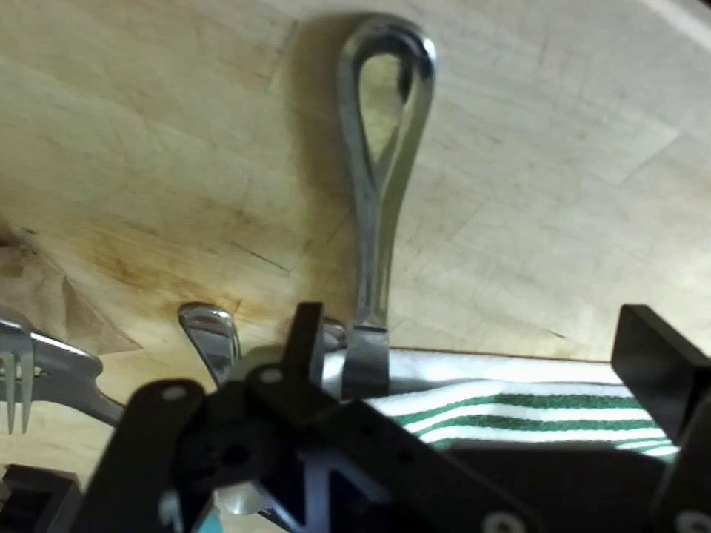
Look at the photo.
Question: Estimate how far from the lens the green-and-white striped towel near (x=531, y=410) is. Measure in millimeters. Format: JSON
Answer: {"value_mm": 257}

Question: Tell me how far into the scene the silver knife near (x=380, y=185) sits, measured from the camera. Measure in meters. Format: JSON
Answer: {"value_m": 0.164}

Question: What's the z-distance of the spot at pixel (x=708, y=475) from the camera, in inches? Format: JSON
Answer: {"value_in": 3.1}

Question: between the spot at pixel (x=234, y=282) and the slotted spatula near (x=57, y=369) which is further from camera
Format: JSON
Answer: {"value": "slotted spatula near (x=57, y=369)"}

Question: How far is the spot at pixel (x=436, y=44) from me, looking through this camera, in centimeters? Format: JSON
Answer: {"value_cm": 13.5}

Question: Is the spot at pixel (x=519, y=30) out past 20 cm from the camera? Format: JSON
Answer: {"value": false}

